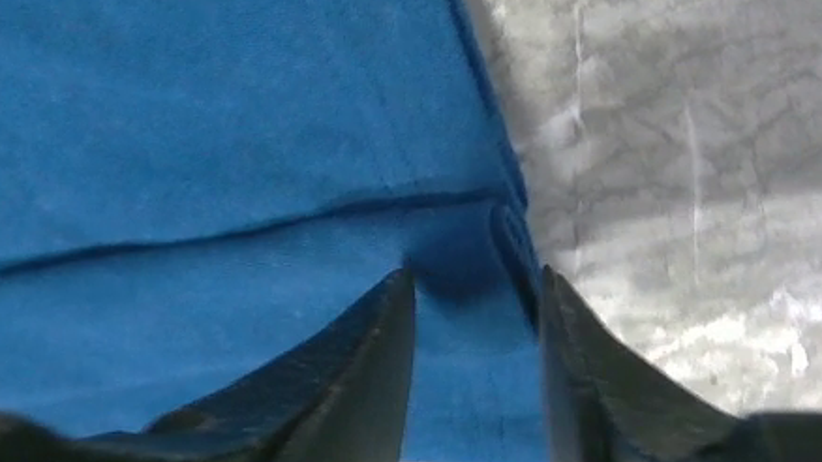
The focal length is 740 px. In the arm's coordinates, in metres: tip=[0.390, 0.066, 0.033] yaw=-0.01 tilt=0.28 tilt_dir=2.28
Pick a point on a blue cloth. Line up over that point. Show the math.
Blue cloth: pixel (192, 102)
Going straight down, the gripper lands at: (486, 251)
Offset right in the image ≈ -0.063 m
Offset up in the image ≈ 0.028 m
Image right, in the arm's axes = (cos(yaw), sin(yaw)) = (cos(-0.01), sin(-0.01)) = (1.000, -0.010)
Image up, in the arm's axes = (-sin(yaw), cos(yaw)) = (0.010, 1.000)
Move = offset right × image right + offset up × image up = -0.063 × (1.000, -0.010) + 0.028 × (0.010, 1.000) = (-0.063, 0.029) m
Target = tip + move = (0.390, 0.066) + (-0.063, 0.029) = (0.327, 0.095) m
Length of the move = √((-0.063)² + 0.029²) = 0.069 m
Lined up already (within 0.02 m)? 0.069 ≥ 0.02, so no
